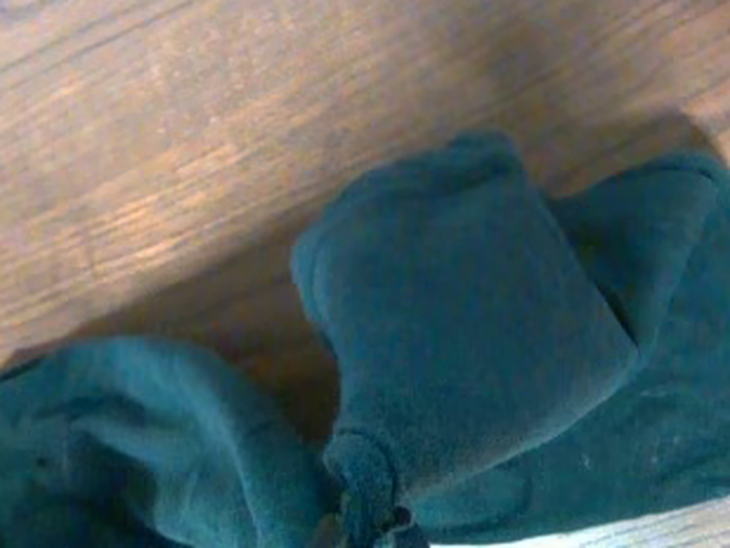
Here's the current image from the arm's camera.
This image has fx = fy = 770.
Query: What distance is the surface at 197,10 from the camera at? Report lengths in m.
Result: Roughly 0.378 meters.
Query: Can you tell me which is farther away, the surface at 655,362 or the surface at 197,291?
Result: The surface at 197,291.
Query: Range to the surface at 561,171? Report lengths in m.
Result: Roughly 0.324 meters.
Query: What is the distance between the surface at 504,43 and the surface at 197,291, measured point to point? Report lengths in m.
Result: Roughly 0.183 meters.
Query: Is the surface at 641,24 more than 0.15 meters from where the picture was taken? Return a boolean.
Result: True
